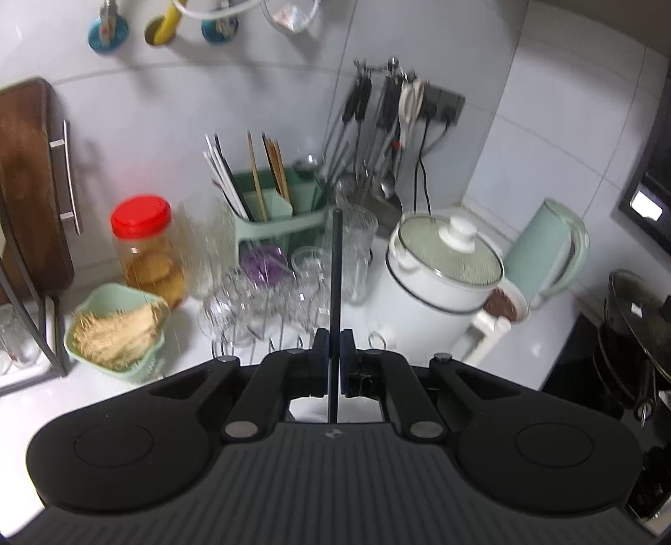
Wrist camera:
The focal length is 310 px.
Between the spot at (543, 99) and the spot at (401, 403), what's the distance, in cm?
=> about 102.5 cm
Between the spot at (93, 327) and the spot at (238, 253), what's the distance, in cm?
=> about 24.9 cm
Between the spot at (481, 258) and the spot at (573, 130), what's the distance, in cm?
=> about 66.4 cm
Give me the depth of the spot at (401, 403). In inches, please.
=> about 2.8 in
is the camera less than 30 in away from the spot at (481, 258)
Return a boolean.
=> true
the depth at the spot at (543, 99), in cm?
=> about 69.7 cm
